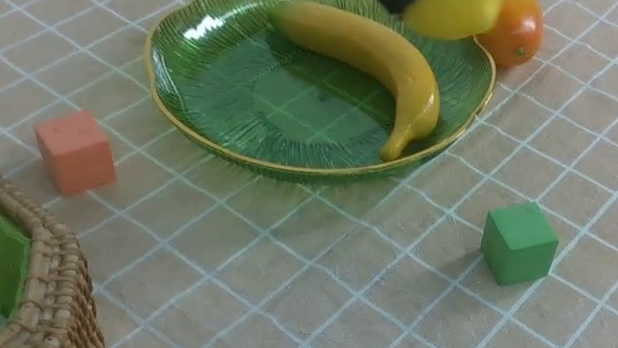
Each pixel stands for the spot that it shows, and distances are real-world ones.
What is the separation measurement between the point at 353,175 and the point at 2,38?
0.316 m

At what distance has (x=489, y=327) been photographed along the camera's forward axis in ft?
1.657

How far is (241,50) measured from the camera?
690mm

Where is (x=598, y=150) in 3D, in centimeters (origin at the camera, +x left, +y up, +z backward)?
(-21.3, 1.8, -62.3)

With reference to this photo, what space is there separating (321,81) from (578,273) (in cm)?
25.4

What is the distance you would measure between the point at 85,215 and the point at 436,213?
0.226 meters

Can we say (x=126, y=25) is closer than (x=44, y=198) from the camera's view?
No

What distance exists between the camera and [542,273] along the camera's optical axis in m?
0.532

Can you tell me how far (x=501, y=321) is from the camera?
509 millimetres

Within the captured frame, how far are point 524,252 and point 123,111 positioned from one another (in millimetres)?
308

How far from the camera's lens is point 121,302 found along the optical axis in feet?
1.703

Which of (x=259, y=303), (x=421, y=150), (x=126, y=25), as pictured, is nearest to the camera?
(x=259, y=303)

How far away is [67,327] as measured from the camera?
1.204ft

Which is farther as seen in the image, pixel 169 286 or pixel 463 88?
pixel 463 88

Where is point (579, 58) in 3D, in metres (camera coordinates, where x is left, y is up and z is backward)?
(-0.224, 0.096, -0.705)

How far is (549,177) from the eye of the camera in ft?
1.968

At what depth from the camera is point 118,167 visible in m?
0.603

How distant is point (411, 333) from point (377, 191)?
120 mm

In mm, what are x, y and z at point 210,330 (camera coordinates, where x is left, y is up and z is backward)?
(56, -90, -504)

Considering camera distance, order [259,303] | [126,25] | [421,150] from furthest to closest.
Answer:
[126,25]
[421,150]
[259,303]

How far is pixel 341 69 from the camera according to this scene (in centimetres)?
68.8

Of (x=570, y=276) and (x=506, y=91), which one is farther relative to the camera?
(x=506, y=91)

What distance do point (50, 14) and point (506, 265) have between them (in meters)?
0.429
